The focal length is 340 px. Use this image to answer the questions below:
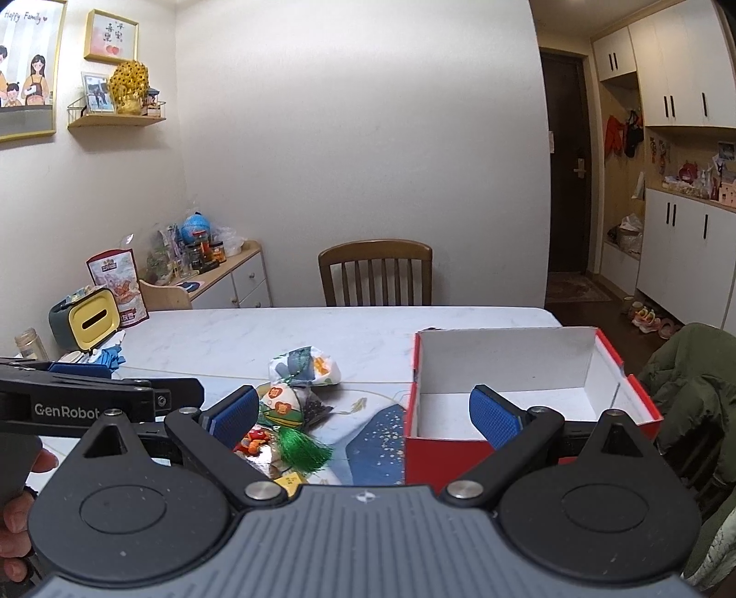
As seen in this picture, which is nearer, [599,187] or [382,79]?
[382,79]

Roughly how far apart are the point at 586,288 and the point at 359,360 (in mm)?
2792

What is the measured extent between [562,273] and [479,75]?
2354 millimetres

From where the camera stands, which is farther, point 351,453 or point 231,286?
point 231,286

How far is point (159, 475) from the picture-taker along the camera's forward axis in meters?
0.053

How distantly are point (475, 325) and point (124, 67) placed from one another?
1376 millimetres

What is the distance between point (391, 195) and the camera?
134.9 cm

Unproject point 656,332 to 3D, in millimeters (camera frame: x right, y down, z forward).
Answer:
(2064, 183, 1771)

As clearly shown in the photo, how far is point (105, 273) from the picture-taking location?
0.793 metres

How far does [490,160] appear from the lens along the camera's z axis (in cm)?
123.8

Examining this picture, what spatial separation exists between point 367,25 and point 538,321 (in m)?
1.297

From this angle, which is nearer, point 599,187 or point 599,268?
point 599,187

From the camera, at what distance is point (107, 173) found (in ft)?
2.971

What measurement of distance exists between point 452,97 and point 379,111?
0.996 feet

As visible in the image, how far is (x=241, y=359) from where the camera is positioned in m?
0.653

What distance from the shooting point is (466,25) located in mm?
1008

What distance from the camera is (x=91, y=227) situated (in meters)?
0.857

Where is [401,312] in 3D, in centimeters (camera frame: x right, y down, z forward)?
(8.5, 1.2, 78.9)

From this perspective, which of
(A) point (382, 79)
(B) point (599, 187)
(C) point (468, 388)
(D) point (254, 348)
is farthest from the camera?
(B) point (599, 187)

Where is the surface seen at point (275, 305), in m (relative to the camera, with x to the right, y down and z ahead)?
(-0.422, -0.009, 1.602)

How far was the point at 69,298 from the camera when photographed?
2.187 feet

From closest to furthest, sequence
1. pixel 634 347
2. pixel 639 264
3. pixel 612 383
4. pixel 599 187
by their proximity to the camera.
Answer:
pixel 612 383, pixel 634 347, pixel 639 264, pixel 599 187

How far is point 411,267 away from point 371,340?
72.1 centimetres
